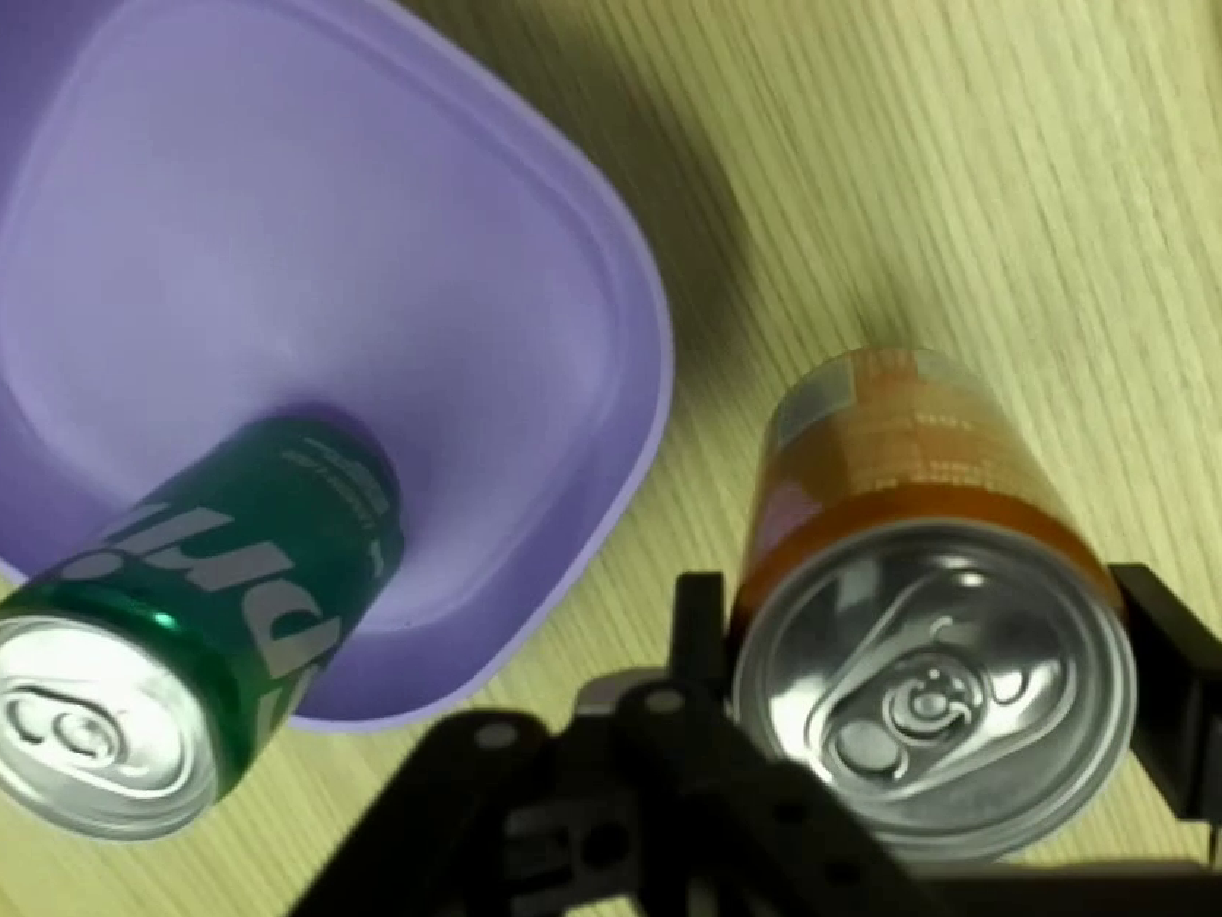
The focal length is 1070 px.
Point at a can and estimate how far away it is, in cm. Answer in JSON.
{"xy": [140, 666], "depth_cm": 19.6}
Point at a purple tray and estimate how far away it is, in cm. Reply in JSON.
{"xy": [231, 213], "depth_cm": 27.1}
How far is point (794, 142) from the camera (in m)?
0.256
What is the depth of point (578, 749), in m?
0.123
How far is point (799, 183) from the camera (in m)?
0.259
